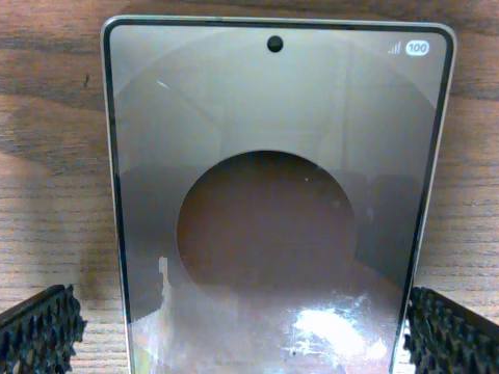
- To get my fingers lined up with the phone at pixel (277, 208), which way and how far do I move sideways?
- 0.8 centimetres to the right to line up with the phone at pixel (277, 208).
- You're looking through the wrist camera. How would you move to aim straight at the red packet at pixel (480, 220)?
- This image doesn't seem to have a red packet in it.
